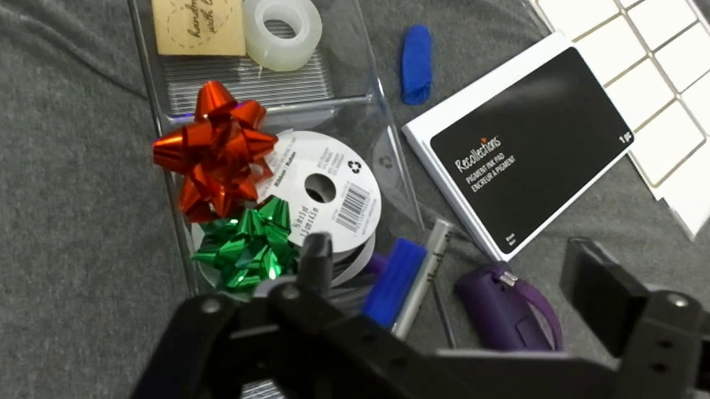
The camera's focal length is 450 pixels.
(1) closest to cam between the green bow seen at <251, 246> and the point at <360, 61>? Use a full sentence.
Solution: Of the green bow seen at <251, 246> and the point at <360, 61>, the one in front from the camera's view is the green bow seen at <251, 246>.
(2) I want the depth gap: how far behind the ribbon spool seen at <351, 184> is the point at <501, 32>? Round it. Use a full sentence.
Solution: The difference in camera distance, the point at <501, 32> minus the ribbon spool seen at <351, 184>, is 11 cm.
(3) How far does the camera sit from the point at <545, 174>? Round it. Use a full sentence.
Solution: Seen from the camera, the point at <545, 174> lies at a depth of 35 cm.
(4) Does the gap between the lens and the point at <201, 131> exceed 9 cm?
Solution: yes
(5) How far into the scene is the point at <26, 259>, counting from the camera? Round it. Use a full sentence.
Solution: The z-distance from the camera to the point at <26, 259> is 23 cm.
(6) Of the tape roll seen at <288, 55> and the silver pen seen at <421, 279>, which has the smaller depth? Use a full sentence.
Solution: Looking at the tape roll seen at <288, 55> and the silver pen seen at <421, 279>, what sits nearer the lens is the silver pen.
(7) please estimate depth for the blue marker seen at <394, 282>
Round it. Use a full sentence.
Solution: Seen from the camera, the blue marker seen at <394, 282> lies at a depth of 23 cm.
